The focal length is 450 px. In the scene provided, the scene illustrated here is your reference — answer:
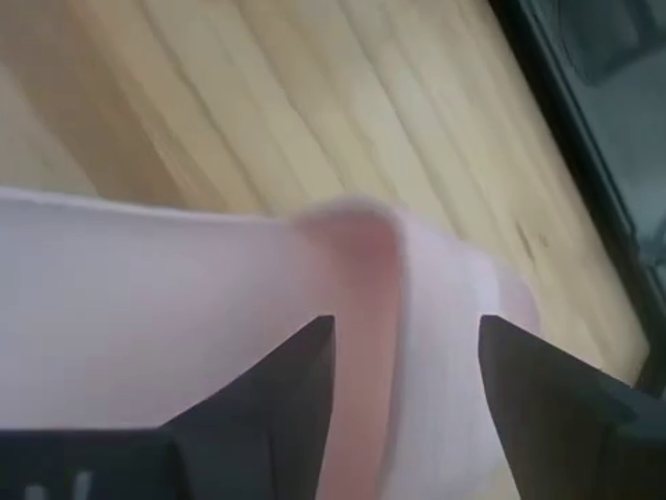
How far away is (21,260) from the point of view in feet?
0.443

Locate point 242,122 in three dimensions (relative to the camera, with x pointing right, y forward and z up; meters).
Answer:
(-0.035, 0.181, 0.050)

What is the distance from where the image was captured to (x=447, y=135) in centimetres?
24.4

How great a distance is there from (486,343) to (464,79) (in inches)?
8.27

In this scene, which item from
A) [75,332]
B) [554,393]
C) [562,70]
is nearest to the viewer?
[554,393]

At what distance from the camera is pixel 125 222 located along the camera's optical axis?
0.497 ft

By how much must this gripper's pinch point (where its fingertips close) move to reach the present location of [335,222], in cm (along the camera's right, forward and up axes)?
(-1.9, 7.0, 3.0)

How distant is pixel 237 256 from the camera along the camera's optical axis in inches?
6.62

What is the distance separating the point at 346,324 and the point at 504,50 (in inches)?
8.92

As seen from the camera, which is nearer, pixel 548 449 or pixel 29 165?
pixel 548 449

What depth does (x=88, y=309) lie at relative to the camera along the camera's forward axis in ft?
0.461

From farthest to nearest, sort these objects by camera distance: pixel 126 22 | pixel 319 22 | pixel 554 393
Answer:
pixel 319 22 > pixel 126 22 > pixel 554 393

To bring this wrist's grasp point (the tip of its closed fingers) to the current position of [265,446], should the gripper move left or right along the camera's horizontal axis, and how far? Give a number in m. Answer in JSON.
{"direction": "left", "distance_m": 0.029}

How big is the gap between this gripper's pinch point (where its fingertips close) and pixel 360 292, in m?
0.072

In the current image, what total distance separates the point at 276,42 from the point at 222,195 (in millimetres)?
76

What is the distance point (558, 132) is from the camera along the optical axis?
12.11 inches

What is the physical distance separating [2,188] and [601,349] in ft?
1.037

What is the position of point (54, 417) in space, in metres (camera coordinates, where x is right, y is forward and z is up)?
(-0.076, 0.131, -0.046)

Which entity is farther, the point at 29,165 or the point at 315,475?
the point at 29,165

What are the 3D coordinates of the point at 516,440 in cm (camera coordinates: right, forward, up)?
(3.5, 8.3, -3.6)

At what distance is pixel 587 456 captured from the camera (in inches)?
2.38

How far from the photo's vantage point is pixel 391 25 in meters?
0.239

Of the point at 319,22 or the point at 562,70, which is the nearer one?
the point at 319,22

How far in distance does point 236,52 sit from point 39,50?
0.067m

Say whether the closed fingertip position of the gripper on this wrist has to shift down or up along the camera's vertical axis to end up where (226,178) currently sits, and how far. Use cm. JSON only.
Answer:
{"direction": "up", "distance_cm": 4.6}

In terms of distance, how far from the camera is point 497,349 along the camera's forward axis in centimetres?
9.1

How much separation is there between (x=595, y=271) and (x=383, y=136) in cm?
18.8
